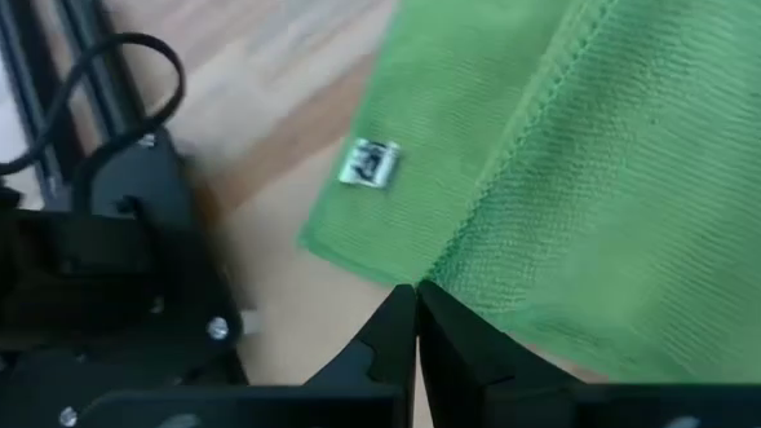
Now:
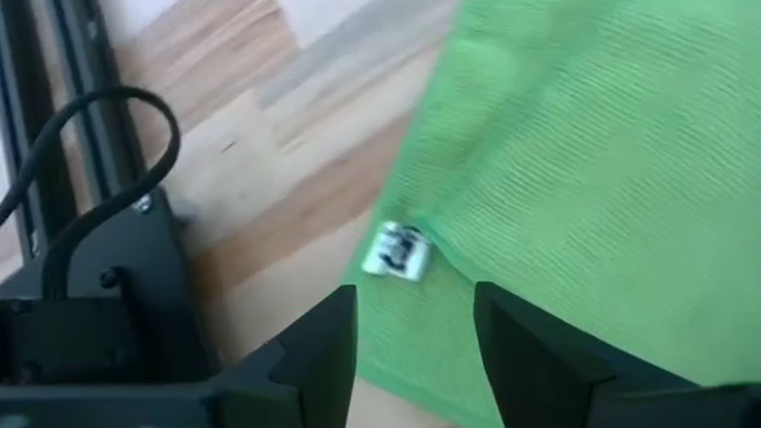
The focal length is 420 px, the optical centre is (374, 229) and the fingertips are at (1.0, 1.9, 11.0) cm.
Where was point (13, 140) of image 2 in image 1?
[24, 102]
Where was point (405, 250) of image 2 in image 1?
[373, 163]
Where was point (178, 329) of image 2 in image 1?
[187, 244]
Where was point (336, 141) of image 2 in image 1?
[312, 80]
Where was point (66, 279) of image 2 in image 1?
[89, 202]
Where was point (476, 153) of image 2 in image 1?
[432, 79]
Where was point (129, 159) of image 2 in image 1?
[132, 107]
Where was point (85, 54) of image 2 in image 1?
[84, 14]
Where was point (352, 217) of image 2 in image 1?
[328, 143]
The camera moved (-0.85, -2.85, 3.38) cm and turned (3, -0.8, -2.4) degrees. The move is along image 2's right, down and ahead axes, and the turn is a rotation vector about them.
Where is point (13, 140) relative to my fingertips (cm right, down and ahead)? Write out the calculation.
Same point in image 1: (24, 102)
Lens distortion: small
With the camera's turn undone = (24, 102) rotated by (-3, 0.8, 2.4) degrees = (44, 113)
Disparity in x = 44 - 13 = 31 px
Pixels from centre = 44 - 374 = -330 px
Depth = (focal length * move right - pixels from centre * move ahead) / disparity = (420 * (-0.85) - (-330) * 3.38) / 31 = (-357 - (-1115.4)) / 31 = 758.4 / 31 = 24.5 cm
Right of the camera ≈ -21.4 cm
Down from the camera ≈ -5.3 cm
From the fingertips = (right, down, depth) - fingertips = (-21.4, -5.3, 24.5) - (1.0, 1.9, 11.0) = (-22.4, -7.2, 13.5) cm
Is that point where the fingertips would close? no
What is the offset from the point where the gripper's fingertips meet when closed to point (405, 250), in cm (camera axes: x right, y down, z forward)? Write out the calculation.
Same point in image 1: (373, 163)
Lens distortion: small
With the camera's turn undone = (373, 163) rotated by (-3, 0.8, 2.4) degrees = (381, 185)
Disparity in y = 185 - 250 = -65 px
Pixels from centre = 185 - 229 = -44 px
Depth = (focal length * move down - pixels from centre * move ahead) / disparity = (420 * (-2.85) - (-44) * 3.38) / (-65) = (-1197 - (-148.72)) / (-65) = -1048.28 / (-65) = 16.1 cm
Right of the camera = (x - centre x) * depth / focal length = (405 - 374) * 16.1 / 420 = 1.2 cm
Down from the camera = (y - centre y) * depth / focal length = (250 - 229) * 16.1 / 420 = 0.8 cm
From the fingertips = (right, down, depth) - fingertips = (1.2, 0.8, 16.1) - (1.0, 1.9, 11.0) = (0.2, -1.1, 5.1) cm
Is that point where the fingertips would close? no
